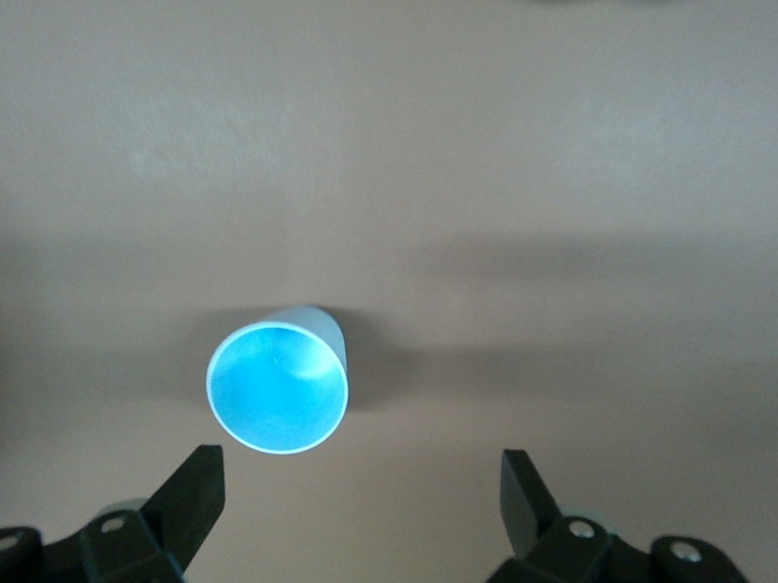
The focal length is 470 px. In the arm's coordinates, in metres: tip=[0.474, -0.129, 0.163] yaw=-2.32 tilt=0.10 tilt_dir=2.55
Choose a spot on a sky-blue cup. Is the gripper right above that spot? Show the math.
Sky-blue cup: pixel (276, 381)
Going straight down, the gripper lands at: (374, 338)
Offset right in the image: about -0.068 m
Offset up in the image: about -0.025 m
Image right, in the arm's axes = (cos(yaw), sin(yaw)) = (cos(-2.32), sin(-2.32)) = (-0.681, -0.732)
Image up, in the arm's axes = (-sin(yaw), cos(yaw)) = (0.732, -0.681)
Move = offset right * image right + offset up * image up = -0.068 * (-0.681, -0.732) + (-0.025) * (0.732, -0.681) = (0.028, 0.067) m
Goal = tip + move = (0.474, -0.129) + (0.028, 0.067) = (0.502, -0.062) m
Length of the move = sqrt(0.028^2 + 0.067^2) = 0.073 m
Lined up (within 0.02 m)? 0.073 >= 0.02, so no
